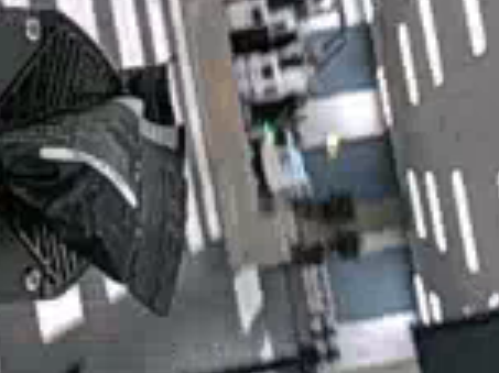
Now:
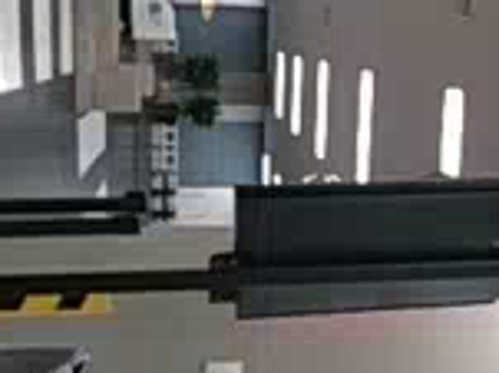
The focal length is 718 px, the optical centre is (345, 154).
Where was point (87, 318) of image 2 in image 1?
out of view
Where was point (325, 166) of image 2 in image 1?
[481, 277]
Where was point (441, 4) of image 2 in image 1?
out of view
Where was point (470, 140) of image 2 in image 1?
out of view
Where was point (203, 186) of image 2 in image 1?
[361, 321]
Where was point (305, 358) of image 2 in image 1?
out of view
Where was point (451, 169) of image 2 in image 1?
out of view
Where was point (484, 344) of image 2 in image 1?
out of view
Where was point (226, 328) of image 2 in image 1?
out of view
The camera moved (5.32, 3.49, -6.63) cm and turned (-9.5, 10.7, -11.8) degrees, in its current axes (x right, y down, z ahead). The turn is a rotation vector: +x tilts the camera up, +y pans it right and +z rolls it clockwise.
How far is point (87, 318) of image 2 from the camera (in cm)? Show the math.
Same point in image 1: out of view, so can't triangulate
Estimated depth ≈ 226.0 cm
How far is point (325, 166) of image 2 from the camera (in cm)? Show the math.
Same point in image 1: (481, 277)
Lens distortion: small
With the camera's turn undone = (481, 277) rotated by (9.5, -10.7, 11.8) degrees = (330, 167)
Shift in x = 330 - 325 = 5 px, too small to triangulate
Estimated depth ≈ 817.8 cm
